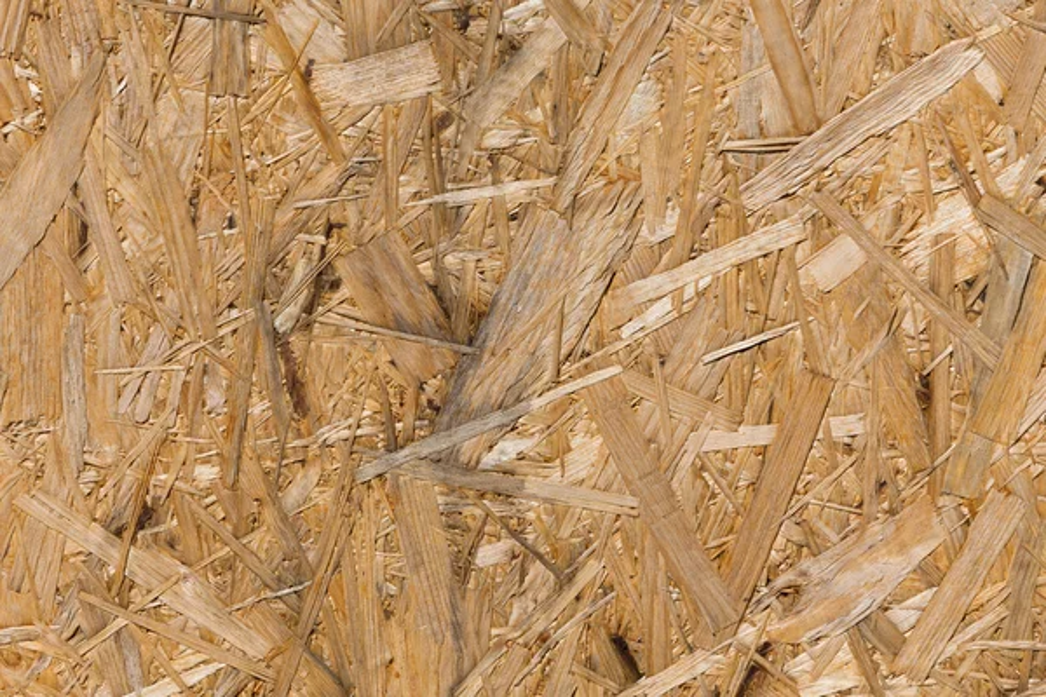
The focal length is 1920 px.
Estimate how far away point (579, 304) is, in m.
0.567
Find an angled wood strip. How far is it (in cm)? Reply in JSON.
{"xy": [539, 304], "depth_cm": 56.6}
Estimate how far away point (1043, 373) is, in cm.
56.0
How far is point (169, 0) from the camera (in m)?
0.565
